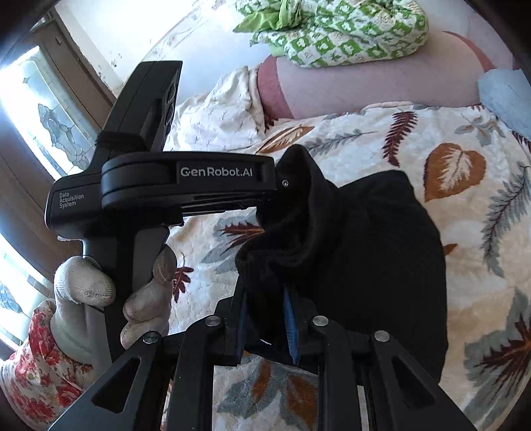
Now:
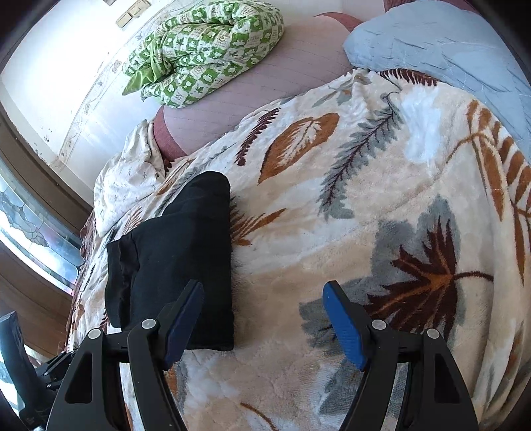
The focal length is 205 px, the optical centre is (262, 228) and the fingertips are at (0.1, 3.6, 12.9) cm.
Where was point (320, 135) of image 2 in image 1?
[473, 174]
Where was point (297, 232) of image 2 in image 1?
[469, 275]
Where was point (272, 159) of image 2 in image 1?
[433, 177]
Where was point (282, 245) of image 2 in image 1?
[460, 284]
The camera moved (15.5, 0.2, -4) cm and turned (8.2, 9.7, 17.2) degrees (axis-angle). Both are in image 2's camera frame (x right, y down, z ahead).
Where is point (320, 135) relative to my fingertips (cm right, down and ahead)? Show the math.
Match in image 1: (473, 174)
Lens distortion: too large to triangulate
Estimated depth ≈ 26.4 cm
Right of the camera ≈ 8.4 cm
Down from the camera ≈ -13.5 cm
From the fingertips = (right, down, depth) - fingertips = (8.4, -13.5, 26.4) - (0.1, 3.6, 12.9) = (8.3, -17.1, 13.5) cm
Between the fingers? no
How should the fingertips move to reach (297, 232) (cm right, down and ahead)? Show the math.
Match in image 1: (469, 275)
Lens distortion: too large to triangulate
Estimated depth ≈ 18.5 cm
Right of the camera = (x - centre x) · depth / focal length = (297 - 262) · 18.5 / 205 = 3.2 cm
Down from the camera = (y - centre y) · depth / focal length = (232 - 228) · 18.5 / 205 = 0.4 cm
From the fingertips = (right, down, depth) - fingertips = (3.2, 0.4, 18.5) - (0.1, 3.6, 12.9) = (3.1, -3.2, 5.6) cm
Between the fingers? no
